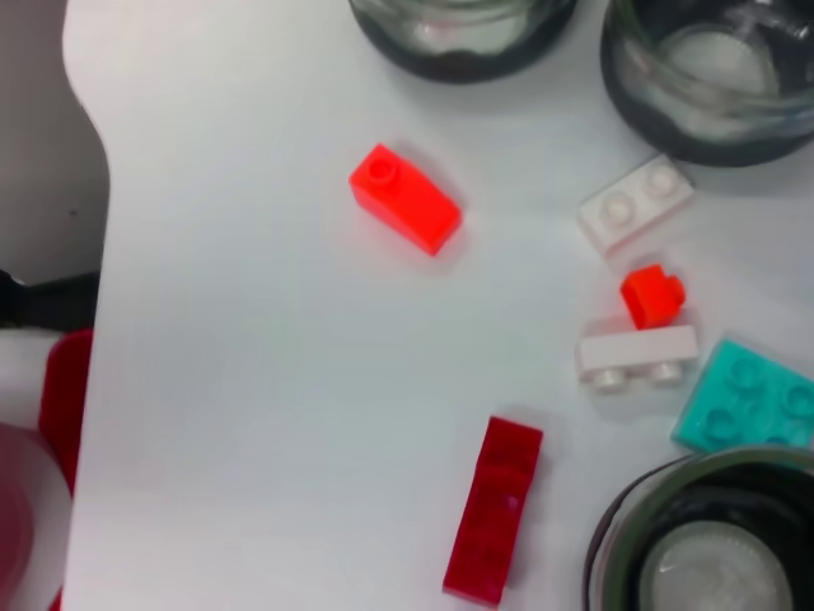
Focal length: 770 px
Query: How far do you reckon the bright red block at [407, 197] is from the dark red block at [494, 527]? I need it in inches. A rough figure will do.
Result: ~4in
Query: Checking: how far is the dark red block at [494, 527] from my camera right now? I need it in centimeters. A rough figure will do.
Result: Close to 22cm.
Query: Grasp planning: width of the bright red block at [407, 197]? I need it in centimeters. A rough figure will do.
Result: 2cm, roughly.
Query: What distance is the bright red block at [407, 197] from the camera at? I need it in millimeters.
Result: That's 242mm.
